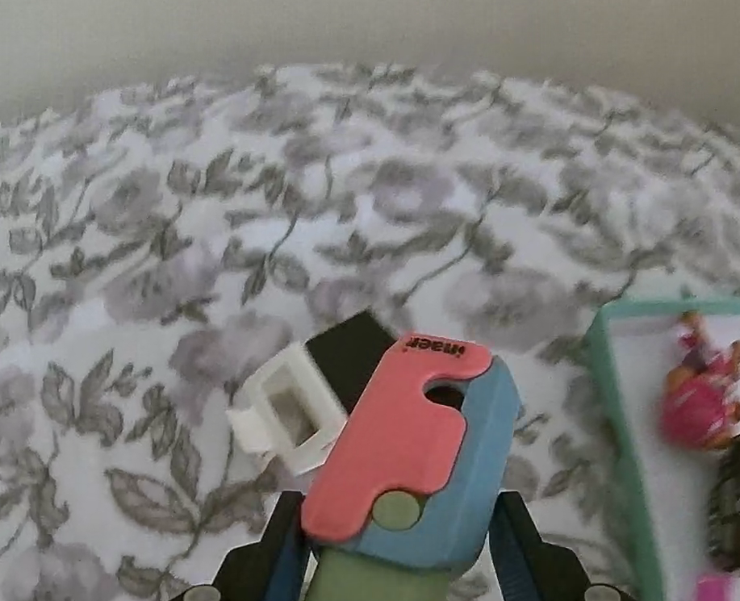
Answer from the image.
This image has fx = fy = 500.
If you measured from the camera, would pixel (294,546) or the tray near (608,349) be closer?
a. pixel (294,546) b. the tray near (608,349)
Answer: a
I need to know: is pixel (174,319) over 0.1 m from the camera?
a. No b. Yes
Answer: b
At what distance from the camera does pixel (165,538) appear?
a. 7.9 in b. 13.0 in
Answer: a
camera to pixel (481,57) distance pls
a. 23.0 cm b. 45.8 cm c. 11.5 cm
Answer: b
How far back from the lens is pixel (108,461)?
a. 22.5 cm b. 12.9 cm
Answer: a
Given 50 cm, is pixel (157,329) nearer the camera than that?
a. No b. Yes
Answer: b
